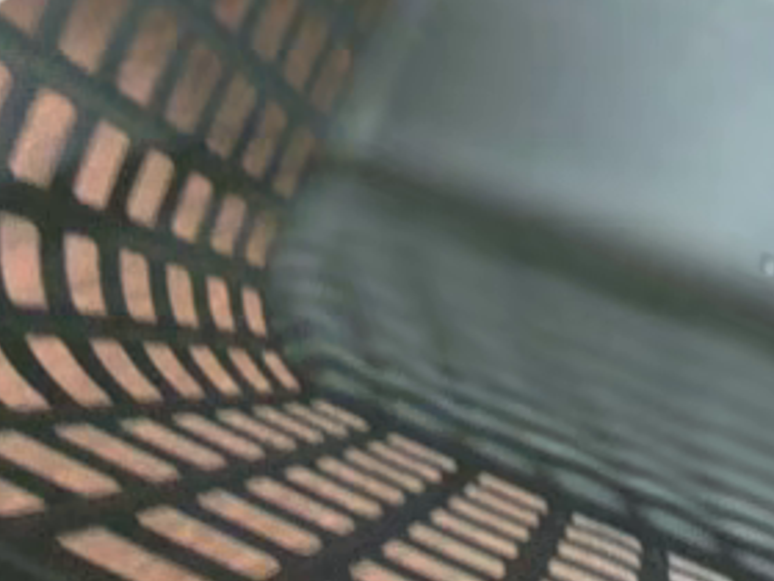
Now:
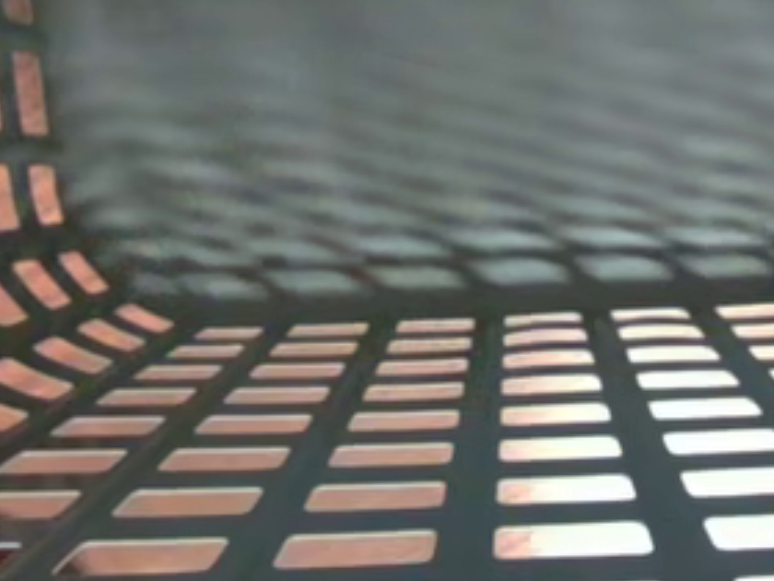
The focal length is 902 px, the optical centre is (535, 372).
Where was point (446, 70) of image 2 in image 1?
[713, 417]
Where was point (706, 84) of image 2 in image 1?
out of view
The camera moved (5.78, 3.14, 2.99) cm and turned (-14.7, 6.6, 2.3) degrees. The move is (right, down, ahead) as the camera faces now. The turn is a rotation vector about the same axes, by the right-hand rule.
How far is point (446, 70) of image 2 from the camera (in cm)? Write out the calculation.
Same point in image 1: (713, 417)
Lens distortion: small
Without the rotation = (713, 417) rotated by (14.7, -6.6, -2.3) degrees = (606, 179)
Shift in x = 606 - 446 = 160 px
Pixels from centre = 606 - 535 = 71 px
Depth = (focal length * move right - pixels from centre * move ahead) / shift = (902 * 5.78 - 71 * 2.99) / 160 = (5213.56 - 212.29) / 160 = 5001.27 / 160 = 31.3 cm
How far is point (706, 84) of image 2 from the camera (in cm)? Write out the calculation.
Same point in image 1: out of view, so can't triangulate
Depth by eye ≈ 31.3 cm
